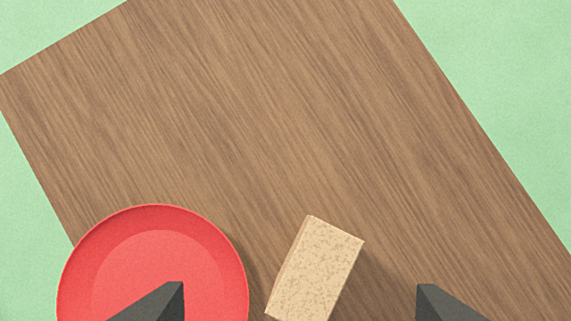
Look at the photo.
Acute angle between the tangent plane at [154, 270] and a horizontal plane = 0 degrees
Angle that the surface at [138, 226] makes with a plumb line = 62 degrees
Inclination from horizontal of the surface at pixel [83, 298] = 28 degrees
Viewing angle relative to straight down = 7 degrees
